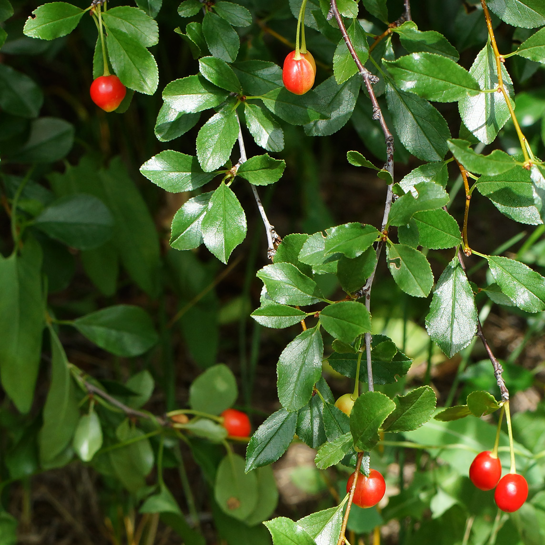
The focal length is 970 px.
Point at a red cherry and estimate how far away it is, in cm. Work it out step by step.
Position in the image: (298, 73)
Endpoints: (297, 94), (301, 52)
Apparent size = sqrt((301 - 297)^2 + (94 - 52)^2) = 42 px
Actual size: about 1.2 cm
Distance from the camera = focal length * actual size / apparent size = 970 * 1.2 / 42 = 27.7 cm
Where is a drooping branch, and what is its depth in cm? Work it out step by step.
Position in the image: (268, 225)
Endpoints: (236, 115), (272, 260)
Apparent size = sqrt((272 - 236)^2 + (260 - 115)^2) = 149 px
Actual size: about 4.4 cm
Distance from the camera = focal length * actual size / apparent size = 970 * 4.4 / 149 = 28.6 cm
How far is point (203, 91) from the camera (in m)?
0.284
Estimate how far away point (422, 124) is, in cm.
28.8
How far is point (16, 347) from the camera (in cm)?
37.5
